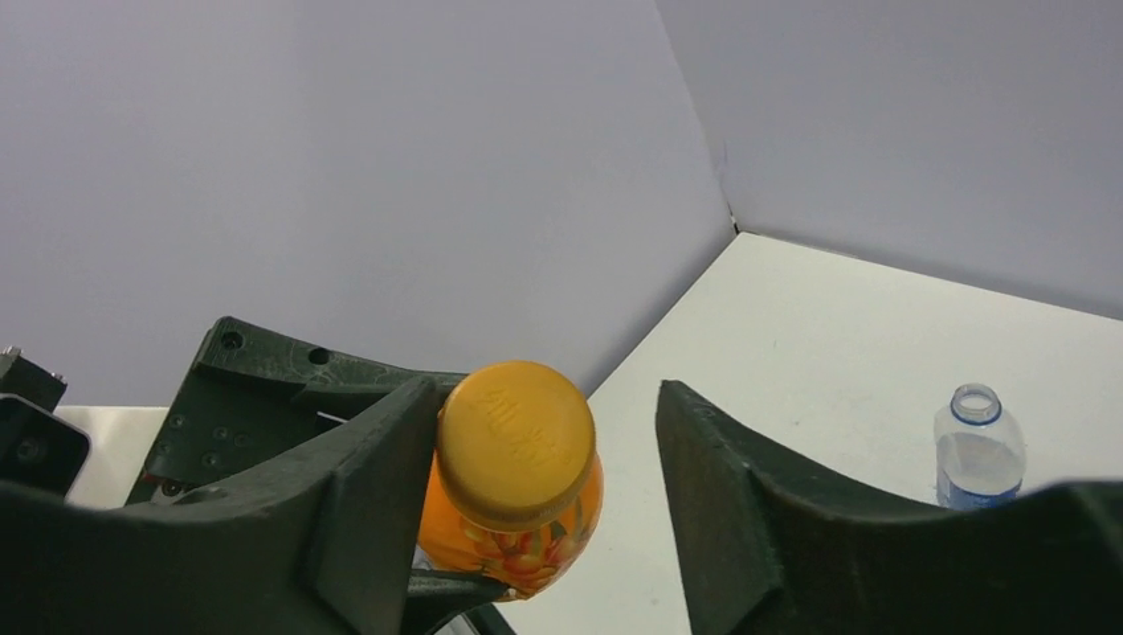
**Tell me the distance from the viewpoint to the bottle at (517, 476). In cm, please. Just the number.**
13.4

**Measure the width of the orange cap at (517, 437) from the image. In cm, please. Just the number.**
3.7

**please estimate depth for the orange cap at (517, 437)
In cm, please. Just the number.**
13.8

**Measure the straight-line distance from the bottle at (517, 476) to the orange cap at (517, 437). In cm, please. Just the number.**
1.0

